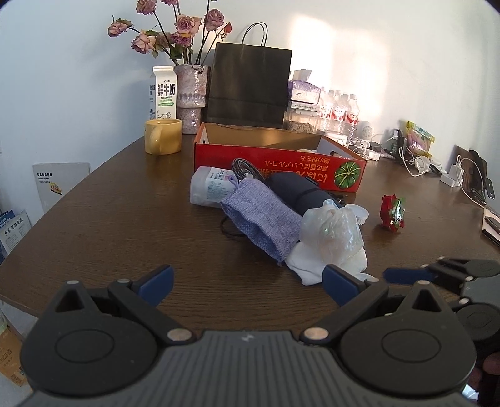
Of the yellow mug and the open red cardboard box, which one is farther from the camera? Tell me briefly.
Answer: Probably the yellow mug.
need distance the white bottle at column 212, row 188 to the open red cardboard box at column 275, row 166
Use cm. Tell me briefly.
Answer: It comes to 13.7 cm.
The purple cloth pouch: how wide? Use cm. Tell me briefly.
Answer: Best guess: 8.7 cm.
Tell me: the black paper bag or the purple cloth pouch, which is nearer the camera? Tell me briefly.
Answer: That's the purple cloth pouch.
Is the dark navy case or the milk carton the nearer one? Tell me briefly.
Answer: The dark navy case sits closer.
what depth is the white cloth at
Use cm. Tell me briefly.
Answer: Roughly 22.3 cm from the viewpoint.
